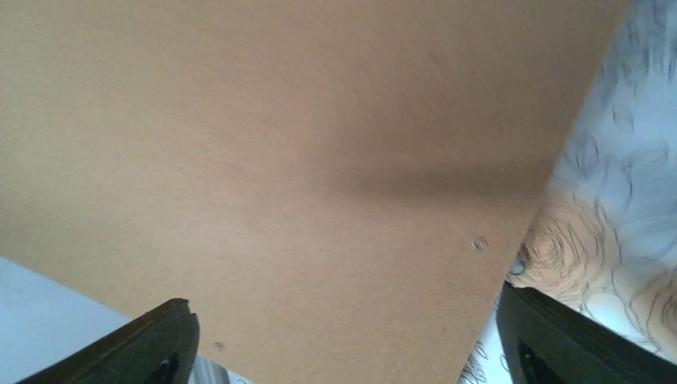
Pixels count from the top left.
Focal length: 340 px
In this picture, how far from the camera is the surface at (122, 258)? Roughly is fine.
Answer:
Roughly 19 centimeters from the viewpoint.
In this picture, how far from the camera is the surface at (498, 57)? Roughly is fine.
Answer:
Roughly 13 centimeters from the viewpoint.
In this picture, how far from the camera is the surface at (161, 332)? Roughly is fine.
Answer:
Roughly 8 centimeters from the viewpoint.
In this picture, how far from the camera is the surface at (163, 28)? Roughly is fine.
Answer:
Roughly 16 centimeters from the viewpoint.
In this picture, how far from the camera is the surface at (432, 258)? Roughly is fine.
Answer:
Roughly 14 centimeters from the viewpoint.
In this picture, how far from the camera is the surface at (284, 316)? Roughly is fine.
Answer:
Roughly 16 centimeters from the viewpoint.
